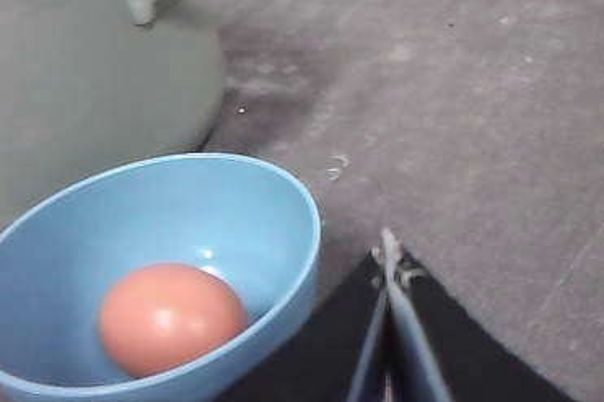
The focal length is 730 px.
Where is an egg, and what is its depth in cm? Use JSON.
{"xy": [175, 318], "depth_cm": 25.6}
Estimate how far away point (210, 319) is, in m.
0.256
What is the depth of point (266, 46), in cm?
52.7
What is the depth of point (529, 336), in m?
0.279
